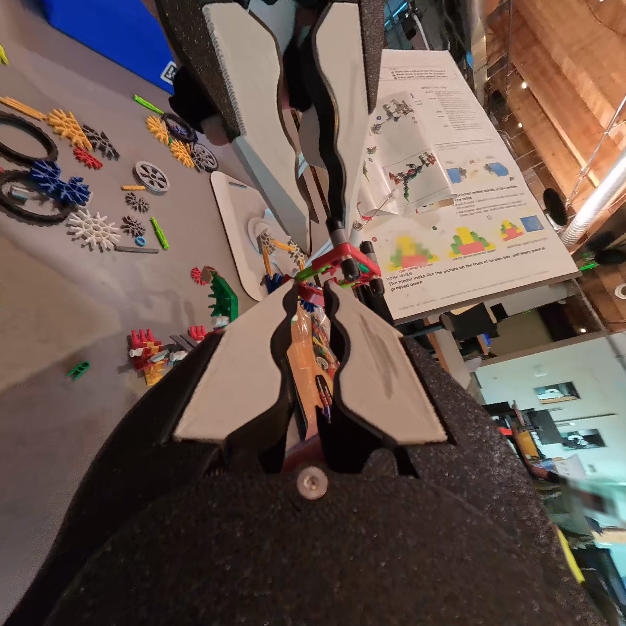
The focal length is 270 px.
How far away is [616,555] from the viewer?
401.4cm

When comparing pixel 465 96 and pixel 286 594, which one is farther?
pixel 465 96

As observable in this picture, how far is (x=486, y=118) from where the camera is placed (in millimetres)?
422

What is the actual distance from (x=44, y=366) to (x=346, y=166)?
0.241m

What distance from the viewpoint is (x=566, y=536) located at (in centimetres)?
261.5

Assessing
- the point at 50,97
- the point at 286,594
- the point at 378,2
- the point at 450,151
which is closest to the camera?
the point at 286,594

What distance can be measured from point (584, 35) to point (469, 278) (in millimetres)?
5714

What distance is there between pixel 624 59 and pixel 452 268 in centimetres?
541.9

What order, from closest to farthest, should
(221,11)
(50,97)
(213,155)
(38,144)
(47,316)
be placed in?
(221,11) < (47,316) < (38,144) < (50,97) < (213,155)

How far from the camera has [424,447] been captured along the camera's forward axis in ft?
0.203

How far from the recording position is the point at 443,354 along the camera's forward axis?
158.4 cm

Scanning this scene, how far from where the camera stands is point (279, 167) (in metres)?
0.124

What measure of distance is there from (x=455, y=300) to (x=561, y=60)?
6006 mm

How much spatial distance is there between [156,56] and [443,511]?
0.535 meters

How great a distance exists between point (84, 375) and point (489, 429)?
0.259 m

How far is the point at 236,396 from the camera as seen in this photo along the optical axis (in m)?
0.073

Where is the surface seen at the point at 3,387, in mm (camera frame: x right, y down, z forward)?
(-196, 47, 170)

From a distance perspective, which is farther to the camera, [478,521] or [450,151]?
[450,151]

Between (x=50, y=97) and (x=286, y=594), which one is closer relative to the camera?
(x=286, y=594)

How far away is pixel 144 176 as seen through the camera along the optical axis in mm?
312

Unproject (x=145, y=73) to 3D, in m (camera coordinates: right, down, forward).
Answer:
(-0.231, -0.331, 0.369)

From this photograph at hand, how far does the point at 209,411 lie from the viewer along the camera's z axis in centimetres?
6.9

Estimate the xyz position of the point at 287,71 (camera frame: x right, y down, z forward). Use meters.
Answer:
(-0.013, -0.127, 0.140)
